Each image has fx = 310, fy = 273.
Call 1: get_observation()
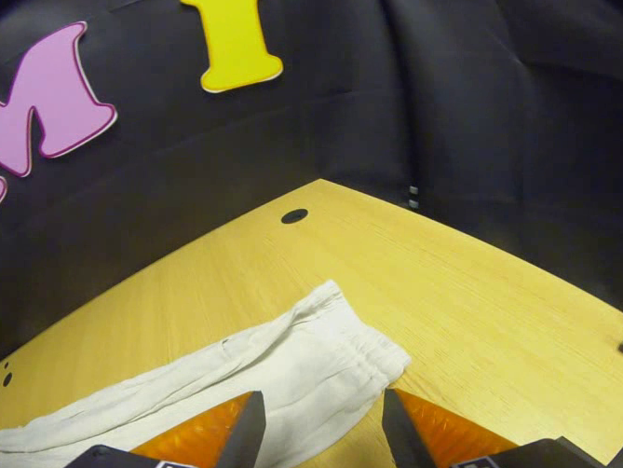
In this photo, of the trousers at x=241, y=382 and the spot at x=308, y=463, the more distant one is the trousers at x=241, y=382.
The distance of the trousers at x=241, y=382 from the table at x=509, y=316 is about 0.26 meters.
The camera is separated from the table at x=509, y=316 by 0.22 meters.
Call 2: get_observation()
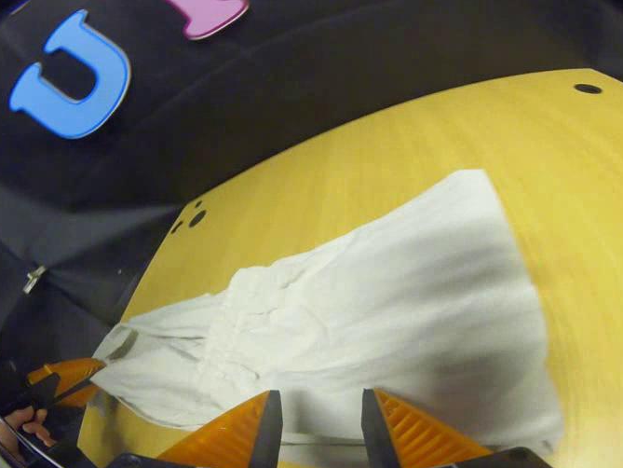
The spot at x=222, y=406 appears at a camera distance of 0.22 meters.
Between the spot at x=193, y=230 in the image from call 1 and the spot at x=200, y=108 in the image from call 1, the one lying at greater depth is the spot at x=193, y=230 in the image from call 1.
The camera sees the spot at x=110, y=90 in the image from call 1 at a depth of 0.34 meters.
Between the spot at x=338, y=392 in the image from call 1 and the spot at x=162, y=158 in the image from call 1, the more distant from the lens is the spot at x=162, y=158 in the image from call 1.
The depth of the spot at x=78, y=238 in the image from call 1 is 0.43 meters.
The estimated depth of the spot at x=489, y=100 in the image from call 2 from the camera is 0.40 meters.
